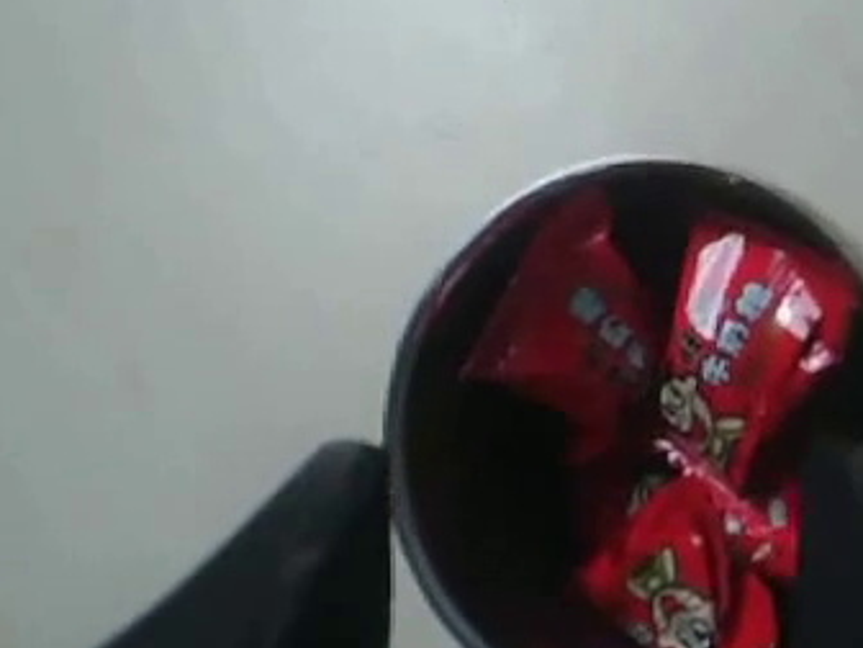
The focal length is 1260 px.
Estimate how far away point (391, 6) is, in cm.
26.1
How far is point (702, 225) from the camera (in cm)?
16.2
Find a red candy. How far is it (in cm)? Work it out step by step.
Position in the image: (568, 330)
Edges: (514, 281), (650, 365)
Span in pixels = sqrt((650 - 514)**2 + (365 - 281)**2) = 160 px
Real span ~ 2.1 cm
Depth = focal length * real span / span in pixels = 1260 * 2.1 / 160 = 16.5 cm
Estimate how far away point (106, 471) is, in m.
0.26
